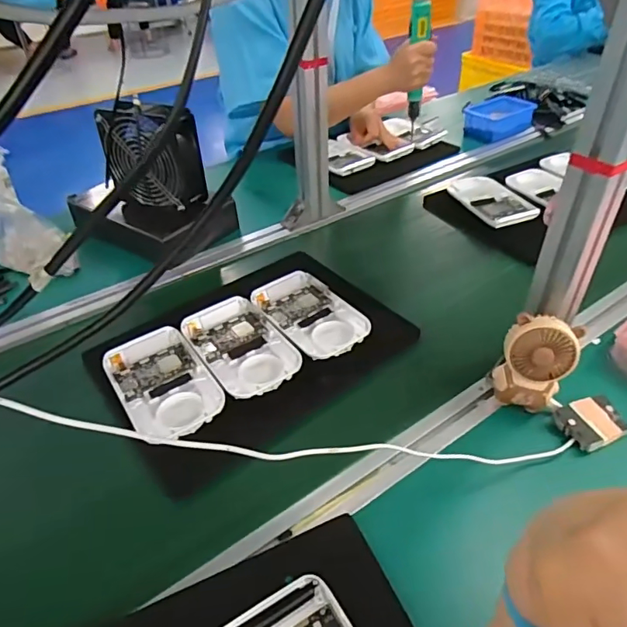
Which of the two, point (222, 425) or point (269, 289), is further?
point (269, 289)

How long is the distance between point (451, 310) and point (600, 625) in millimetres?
549

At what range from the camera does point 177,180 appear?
752 millimetres

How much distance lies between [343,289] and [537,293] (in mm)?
246

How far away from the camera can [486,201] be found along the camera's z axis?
0.87 metres

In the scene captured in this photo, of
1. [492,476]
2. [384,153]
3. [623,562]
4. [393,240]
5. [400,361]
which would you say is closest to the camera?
[623,562]

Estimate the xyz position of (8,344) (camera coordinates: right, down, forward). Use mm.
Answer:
(-422, 42, 696)

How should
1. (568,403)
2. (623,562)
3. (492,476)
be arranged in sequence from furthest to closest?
(568,403) > (492,476) > (623,562)

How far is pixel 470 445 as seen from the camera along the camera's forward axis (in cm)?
51.3

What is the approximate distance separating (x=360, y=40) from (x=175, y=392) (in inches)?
38.01

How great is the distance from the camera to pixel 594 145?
0.42m

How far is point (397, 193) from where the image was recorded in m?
0.94

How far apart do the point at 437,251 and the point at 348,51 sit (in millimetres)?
632

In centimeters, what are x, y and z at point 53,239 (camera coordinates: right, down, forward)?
(-39.9, -11.4, 77.5)

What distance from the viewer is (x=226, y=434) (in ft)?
1.70

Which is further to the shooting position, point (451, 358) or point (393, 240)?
point (393, 240)

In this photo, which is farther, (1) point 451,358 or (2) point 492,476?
(1) point 451,358

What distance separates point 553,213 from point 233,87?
75.9 centimetres

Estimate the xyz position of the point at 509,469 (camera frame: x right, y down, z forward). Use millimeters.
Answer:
(191, 152, 490)

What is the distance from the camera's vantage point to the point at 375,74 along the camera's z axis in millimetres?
942

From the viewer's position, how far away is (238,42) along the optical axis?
975 millimetres

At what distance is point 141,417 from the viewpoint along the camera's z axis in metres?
0.53

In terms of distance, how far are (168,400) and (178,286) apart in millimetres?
336
